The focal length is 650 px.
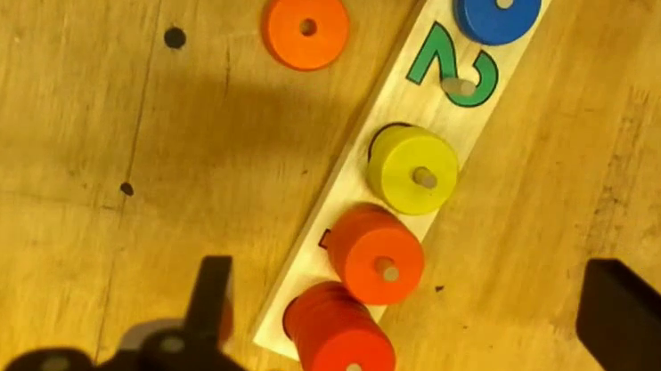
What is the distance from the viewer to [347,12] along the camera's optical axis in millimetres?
284

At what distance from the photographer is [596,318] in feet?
0.52

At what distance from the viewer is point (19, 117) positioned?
0.27 meters

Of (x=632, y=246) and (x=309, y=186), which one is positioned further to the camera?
(x=632, y=246)

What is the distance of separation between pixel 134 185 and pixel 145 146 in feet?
0.06

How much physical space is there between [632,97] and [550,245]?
8.4 centimetres

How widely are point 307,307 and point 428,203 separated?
7.1cm

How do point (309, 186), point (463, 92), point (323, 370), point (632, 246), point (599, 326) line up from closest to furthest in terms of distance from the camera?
1. point (599, 326)
2. point (323, 370)
3. point (463, 92)
4. point (309, 186)
5. point (632, 246)

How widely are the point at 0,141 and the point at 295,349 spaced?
0.16 m

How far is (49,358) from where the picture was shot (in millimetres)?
104

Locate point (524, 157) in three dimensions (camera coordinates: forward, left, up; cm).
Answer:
(33.2, -9.6, 1.4)

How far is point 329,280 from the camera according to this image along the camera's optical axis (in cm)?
30.9

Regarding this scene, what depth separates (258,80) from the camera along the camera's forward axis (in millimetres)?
291

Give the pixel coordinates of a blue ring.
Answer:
(486, 18)

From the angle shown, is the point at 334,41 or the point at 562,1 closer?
the point at 334,41

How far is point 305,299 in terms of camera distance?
300 mm

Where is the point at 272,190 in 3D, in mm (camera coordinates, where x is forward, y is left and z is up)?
(305, 28, -3)

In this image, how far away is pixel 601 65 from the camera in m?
0.33

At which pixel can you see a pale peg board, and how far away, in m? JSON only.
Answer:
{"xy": [308, 266], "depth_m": 0.305}

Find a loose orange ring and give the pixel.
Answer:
(286,37)
